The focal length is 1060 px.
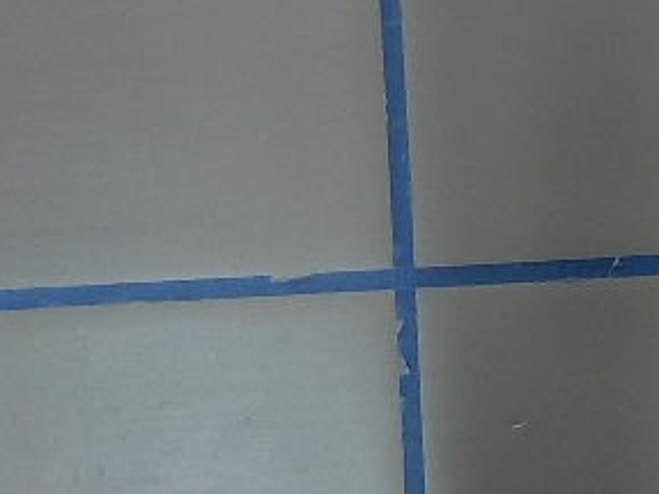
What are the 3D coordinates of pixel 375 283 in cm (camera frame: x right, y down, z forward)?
(2.2, 1.8, 51.1)

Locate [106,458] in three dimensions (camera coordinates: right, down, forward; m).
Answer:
(-0.108, 0.103, 0.518)

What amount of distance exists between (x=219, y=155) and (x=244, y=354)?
9.7 cm

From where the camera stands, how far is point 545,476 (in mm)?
505

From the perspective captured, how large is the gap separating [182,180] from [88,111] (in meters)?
0.055

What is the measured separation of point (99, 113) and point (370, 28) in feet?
0.445

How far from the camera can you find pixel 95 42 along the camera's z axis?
522mm

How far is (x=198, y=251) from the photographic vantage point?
517mm

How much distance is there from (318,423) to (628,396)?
150 millimetres

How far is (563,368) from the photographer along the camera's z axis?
0.505m

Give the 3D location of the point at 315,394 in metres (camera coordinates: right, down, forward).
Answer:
(-0.007, 0.071, 0.512)

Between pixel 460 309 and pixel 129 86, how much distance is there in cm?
19.1

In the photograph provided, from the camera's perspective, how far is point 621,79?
50.6cm

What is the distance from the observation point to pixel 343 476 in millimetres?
511

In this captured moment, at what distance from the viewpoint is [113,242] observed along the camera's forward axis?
1.705ft

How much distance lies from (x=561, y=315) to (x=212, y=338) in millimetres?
168

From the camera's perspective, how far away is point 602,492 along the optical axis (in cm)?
50.3

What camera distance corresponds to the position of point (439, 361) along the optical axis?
50.9 centimetres
